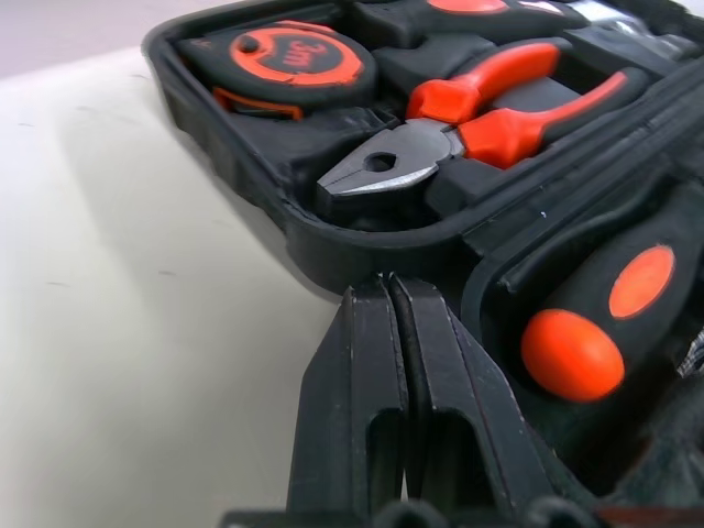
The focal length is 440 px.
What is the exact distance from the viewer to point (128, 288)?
0.112 meters

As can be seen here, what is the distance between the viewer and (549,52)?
0.151 m

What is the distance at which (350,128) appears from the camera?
121 millimetres

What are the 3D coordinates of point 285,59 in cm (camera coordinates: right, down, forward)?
(-2.0, -6.3, 13.2)

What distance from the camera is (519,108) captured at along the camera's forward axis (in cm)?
13.4

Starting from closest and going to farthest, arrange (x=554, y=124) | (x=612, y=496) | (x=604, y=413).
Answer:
(x=612, y=496) → (x=604, y=413) → (x=554, y=124)

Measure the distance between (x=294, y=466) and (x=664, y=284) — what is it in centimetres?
9.6

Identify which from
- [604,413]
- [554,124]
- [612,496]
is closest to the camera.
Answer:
[612,496]

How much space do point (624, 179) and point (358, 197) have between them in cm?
7.1

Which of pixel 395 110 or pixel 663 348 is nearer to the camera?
pixel 663 348

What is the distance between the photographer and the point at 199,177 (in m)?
0.141

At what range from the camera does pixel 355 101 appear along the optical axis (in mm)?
130

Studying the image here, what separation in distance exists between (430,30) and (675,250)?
10.7cm

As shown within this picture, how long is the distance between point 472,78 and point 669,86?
0.066 meters

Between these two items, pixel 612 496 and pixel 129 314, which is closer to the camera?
pixel 612 496

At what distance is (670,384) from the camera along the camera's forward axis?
0.100 m

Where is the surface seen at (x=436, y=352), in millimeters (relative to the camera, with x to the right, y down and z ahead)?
(13, 13, 66)

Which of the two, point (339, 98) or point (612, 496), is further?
point (339, 98)

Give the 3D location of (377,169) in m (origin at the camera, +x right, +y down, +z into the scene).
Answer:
(0.007, -0.025, 0.112)

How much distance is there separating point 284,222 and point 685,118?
0.409 feet

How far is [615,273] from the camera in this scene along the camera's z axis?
101mm

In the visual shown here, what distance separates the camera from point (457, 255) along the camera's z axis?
99 millimetres

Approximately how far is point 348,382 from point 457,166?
7.0 centimetres
